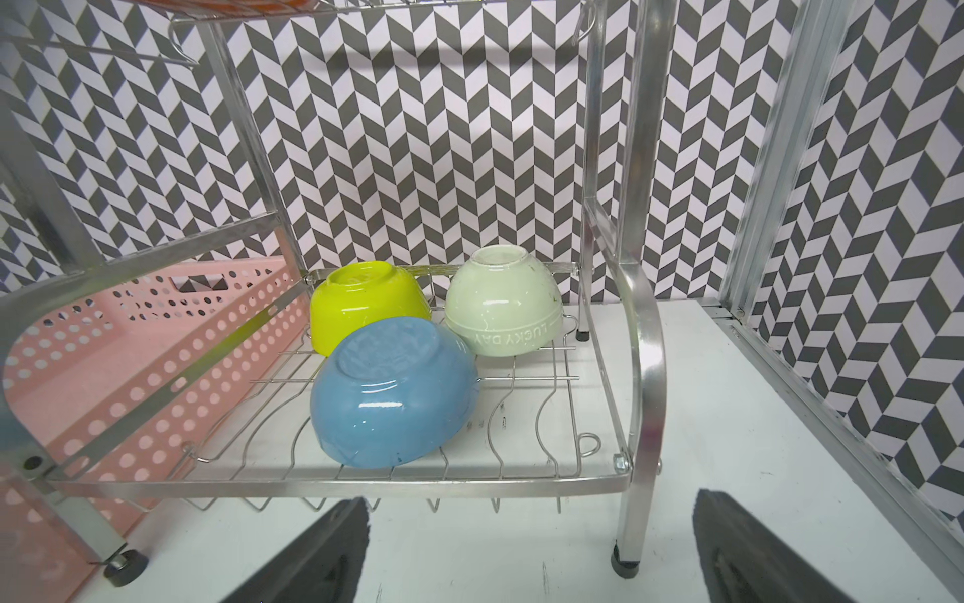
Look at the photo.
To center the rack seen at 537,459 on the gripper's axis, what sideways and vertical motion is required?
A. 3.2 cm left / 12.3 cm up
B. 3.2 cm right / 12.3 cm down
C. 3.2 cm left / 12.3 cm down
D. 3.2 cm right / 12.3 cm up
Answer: B. 3.2 cm right / 12.3 cm down
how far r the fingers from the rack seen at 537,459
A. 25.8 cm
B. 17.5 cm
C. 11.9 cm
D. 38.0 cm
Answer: B. 17.5 cm
